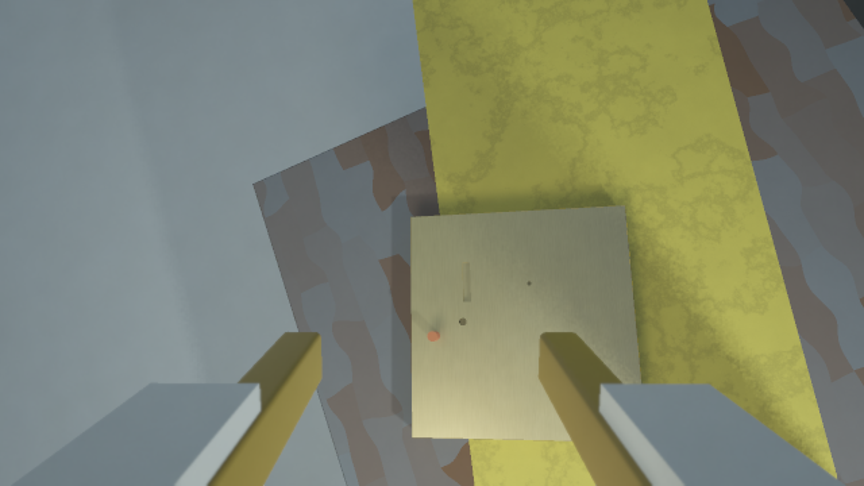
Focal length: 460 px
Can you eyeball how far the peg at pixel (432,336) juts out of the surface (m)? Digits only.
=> 0.019
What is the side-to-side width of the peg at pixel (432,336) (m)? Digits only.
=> 0.009
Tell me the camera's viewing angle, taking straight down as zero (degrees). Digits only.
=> 14
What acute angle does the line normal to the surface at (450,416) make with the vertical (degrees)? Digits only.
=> 0
